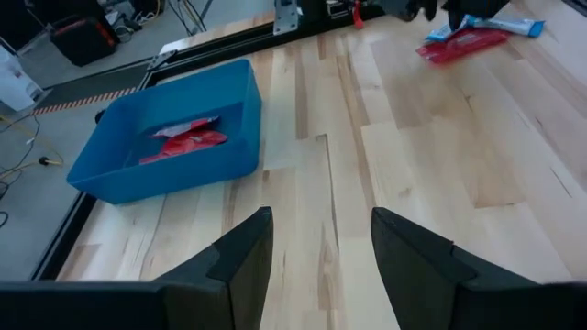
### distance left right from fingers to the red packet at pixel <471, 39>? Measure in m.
0.238 to the right

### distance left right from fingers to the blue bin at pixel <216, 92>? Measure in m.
0.142 to the left

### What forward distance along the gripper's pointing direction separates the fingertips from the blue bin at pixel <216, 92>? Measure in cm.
40.5

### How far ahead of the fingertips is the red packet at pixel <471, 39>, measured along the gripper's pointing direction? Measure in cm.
35.9

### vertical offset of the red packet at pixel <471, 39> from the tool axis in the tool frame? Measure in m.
0.084 up

